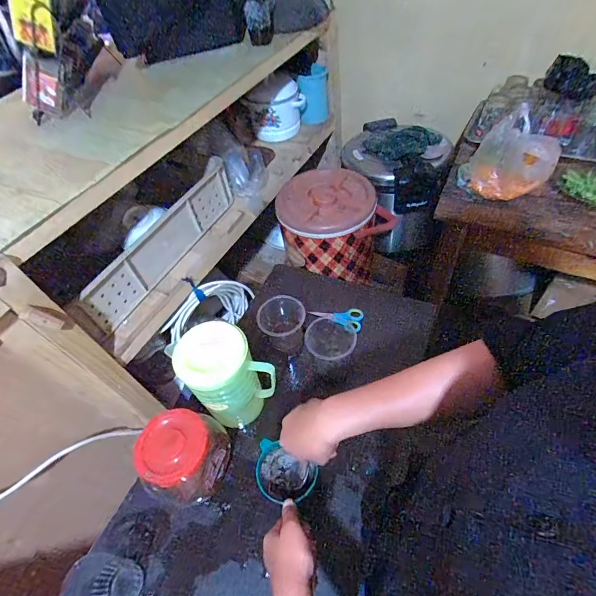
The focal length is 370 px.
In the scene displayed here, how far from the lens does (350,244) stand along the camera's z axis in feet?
3.181

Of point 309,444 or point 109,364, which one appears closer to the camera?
point 309,444

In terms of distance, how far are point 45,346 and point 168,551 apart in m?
0.434

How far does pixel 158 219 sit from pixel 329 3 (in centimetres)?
88.9

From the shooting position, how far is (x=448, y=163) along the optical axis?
1142 mm

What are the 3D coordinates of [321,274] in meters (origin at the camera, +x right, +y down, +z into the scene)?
(0.069, -0.066, 1.040)

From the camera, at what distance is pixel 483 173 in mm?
929

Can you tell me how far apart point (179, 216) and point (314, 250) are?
363mm

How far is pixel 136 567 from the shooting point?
547 mm

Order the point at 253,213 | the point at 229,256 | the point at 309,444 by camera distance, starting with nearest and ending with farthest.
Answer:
the point at 309,444, the point at 253,213, the point at 229,256

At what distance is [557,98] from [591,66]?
0.614ft

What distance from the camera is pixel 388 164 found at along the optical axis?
115.0 centimetres

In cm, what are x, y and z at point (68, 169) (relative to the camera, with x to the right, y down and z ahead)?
(-46.2, -26.0, 75.6)

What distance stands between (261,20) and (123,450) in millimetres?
1241

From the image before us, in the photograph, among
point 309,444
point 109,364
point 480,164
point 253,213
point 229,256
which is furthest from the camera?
point 229,256

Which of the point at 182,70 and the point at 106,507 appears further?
the point at 182,70

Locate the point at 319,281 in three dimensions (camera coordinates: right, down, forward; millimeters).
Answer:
(64, -48, 1050)

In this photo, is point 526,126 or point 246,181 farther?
point 246,181

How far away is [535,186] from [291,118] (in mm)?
847

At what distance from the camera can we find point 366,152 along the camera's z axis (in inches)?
48.26

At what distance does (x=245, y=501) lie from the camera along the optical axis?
603 mm

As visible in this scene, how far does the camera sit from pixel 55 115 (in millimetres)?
881

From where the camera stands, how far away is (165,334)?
1.071 meters
